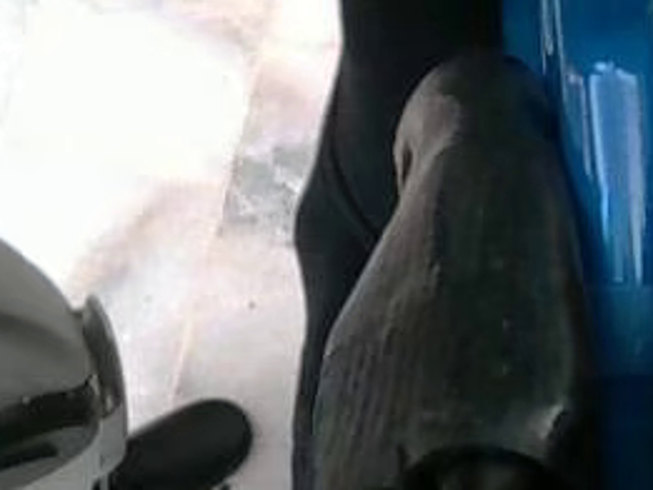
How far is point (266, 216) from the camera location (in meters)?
0.907

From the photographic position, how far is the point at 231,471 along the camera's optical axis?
823 mm

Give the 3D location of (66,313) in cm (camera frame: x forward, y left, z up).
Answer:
(46.3, 11.0, -2.8)

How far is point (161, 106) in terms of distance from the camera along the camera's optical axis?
0.974 meters

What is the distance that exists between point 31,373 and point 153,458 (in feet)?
1.246

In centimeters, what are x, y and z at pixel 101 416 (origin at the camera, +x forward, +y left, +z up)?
(51.0, 10.4, -8.0)

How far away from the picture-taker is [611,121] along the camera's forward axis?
7.0cm

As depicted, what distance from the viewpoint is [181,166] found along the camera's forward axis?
37.29 inches

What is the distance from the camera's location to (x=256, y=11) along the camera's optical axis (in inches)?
39.13

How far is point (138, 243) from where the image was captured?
921 mm

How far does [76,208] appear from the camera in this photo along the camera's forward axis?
0.946 metres

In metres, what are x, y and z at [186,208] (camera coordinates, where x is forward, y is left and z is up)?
(0.929, 0.121, 0.034)

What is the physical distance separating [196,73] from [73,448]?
53.8 centimetres

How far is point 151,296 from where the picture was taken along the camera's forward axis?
900 mm
